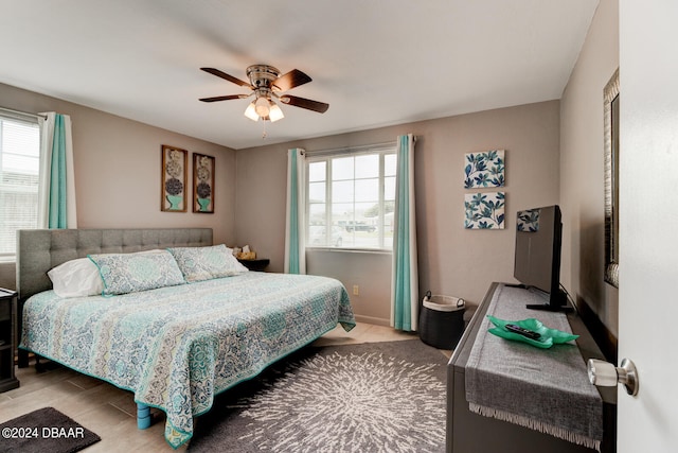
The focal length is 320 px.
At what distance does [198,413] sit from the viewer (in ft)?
5.65

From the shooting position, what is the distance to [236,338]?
2.04 metres

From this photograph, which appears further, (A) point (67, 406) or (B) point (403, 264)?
(B) point (403, 264)

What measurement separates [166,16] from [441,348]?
11.3 ft

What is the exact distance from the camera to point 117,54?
7.41 feet

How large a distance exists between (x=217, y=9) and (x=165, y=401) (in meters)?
2.17

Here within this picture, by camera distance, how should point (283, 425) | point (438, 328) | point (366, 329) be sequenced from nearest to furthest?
point (283, 425), point (438, 328), point (366, 329)

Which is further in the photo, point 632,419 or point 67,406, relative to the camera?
point 67,406

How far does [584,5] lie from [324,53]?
59.4 inches

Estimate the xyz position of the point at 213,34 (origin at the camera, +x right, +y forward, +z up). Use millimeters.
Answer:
(-788, 2016, 1204)

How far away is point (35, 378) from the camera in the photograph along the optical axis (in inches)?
98.9

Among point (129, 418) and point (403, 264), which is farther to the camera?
point (403, 264)

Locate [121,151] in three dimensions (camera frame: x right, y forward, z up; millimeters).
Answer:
(-2377, 3504, 821)

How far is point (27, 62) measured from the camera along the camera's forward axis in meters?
2.37

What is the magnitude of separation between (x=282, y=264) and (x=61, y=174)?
2602mm

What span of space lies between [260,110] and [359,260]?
2.28 m

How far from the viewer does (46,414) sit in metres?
2.03

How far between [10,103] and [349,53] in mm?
2937

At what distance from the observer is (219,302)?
7.96ft

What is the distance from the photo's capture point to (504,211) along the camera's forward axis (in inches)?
127

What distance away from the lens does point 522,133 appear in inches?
124

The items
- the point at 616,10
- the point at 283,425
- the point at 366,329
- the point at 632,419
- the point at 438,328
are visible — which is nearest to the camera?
the point at 632,419

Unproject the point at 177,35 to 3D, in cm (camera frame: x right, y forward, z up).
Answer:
(-102, 203, 120)
